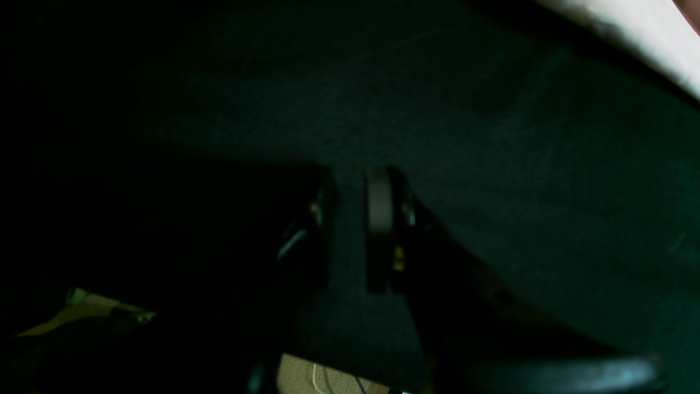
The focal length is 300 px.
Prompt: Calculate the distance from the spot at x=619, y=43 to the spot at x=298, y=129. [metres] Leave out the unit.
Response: 0.156

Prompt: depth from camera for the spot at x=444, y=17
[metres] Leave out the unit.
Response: 0.139

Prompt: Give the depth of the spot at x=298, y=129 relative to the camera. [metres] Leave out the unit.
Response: 0.141

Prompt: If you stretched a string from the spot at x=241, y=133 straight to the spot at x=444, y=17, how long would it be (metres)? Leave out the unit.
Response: 0.111

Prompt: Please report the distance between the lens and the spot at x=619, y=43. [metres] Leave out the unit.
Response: 0.137

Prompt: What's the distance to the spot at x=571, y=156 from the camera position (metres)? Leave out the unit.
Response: 0.141

